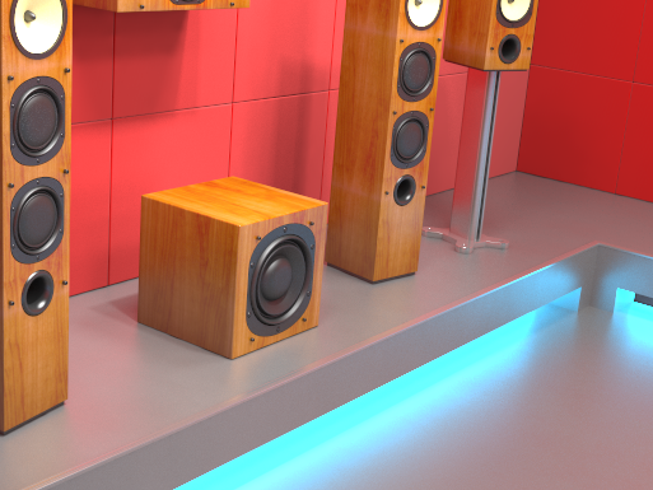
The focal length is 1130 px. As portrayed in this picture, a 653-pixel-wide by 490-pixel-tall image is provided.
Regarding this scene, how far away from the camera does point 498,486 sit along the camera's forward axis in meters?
2.88

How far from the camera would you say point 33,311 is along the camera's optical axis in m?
2.41

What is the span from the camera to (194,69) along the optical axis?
3409 millimetres

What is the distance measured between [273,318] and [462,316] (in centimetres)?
73

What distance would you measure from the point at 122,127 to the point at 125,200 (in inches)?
8.6

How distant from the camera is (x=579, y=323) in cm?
408

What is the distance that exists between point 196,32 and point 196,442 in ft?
4.43

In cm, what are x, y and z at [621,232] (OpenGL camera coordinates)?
(115, 5, -438)

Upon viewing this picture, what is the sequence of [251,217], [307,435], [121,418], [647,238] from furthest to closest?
[647,238], [307,435], [251,217], [121,418]

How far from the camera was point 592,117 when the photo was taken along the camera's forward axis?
16.3 feet

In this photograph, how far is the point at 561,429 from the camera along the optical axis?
127 inches

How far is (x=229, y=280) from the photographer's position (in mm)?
2845

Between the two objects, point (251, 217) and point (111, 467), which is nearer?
point (111, 467)

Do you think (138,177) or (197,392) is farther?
(138,177)

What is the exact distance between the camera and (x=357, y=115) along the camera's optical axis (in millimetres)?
3486

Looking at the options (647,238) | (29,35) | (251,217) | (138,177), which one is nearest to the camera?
(29,35)

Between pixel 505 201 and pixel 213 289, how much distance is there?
211cm

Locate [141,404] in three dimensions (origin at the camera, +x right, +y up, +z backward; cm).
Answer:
(-42, -37, -261)

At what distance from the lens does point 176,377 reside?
9.09 feet

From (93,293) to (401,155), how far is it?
1.01 metres

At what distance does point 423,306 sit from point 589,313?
41.6 inches

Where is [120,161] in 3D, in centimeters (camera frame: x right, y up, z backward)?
(-59, 24, -326)

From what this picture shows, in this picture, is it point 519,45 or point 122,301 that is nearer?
point 122,301
